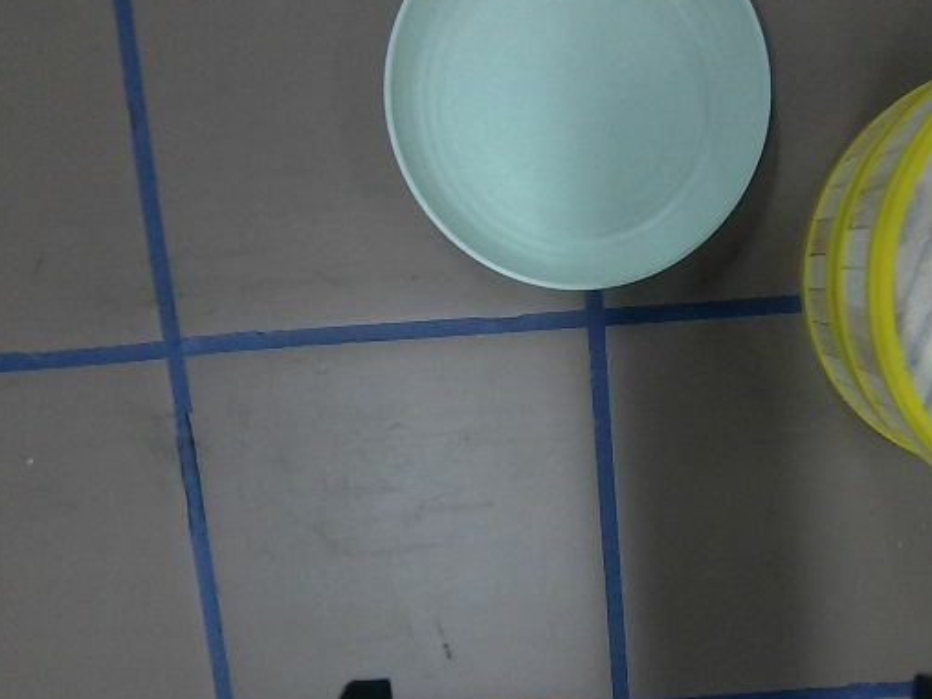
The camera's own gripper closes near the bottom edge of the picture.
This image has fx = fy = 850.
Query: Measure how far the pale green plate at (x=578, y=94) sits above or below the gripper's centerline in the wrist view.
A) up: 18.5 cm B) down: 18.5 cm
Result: A
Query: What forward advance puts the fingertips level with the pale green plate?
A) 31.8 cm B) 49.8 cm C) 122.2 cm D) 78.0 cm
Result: A
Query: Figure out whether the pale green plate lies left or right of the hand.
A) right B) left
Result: B
